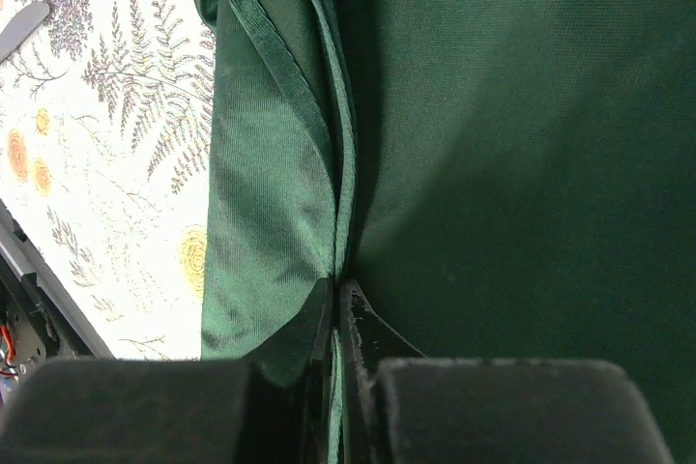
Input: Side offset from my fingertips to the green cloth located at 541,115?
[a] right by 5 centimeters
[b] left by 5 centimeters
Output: [a] right by 5 centimeters
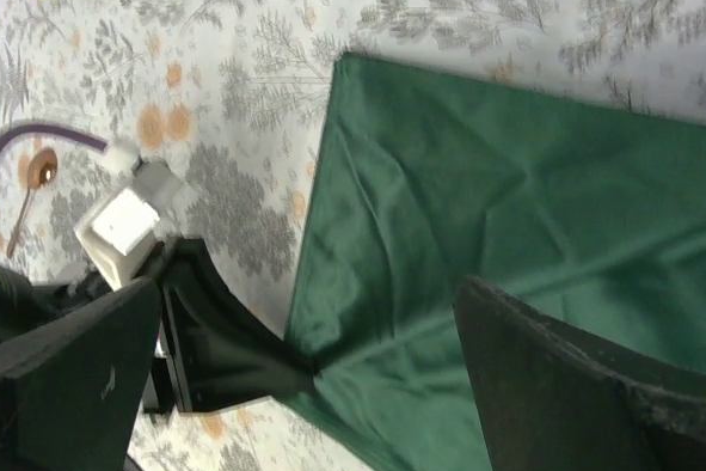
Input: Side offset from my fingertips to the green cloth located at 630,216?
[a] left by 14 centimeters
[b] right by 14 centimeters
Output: [b] right by 14 centimeters
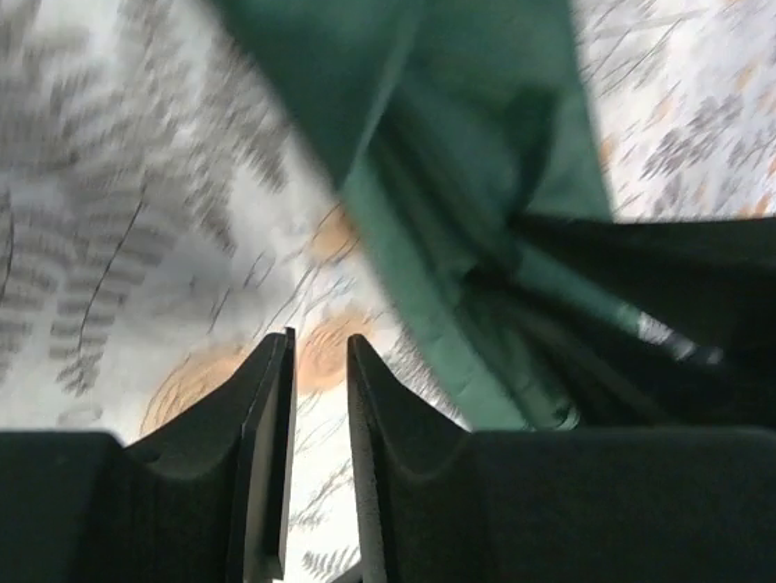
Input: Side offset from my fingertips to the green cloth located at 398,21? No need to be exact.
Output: Right by 2 centimeters
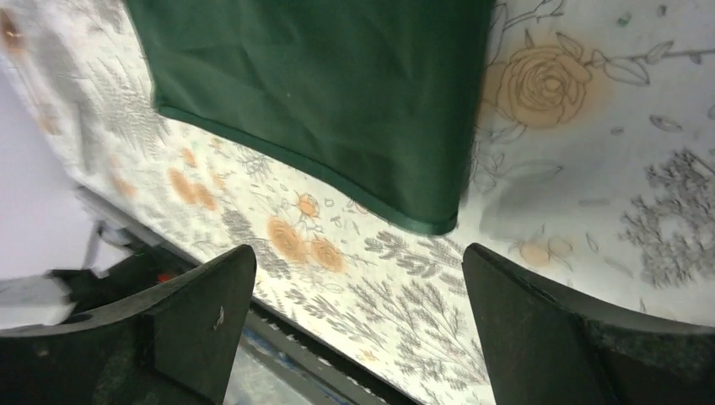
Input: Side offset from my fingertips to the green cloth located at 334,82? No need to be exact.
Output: Left by 1 centimeter
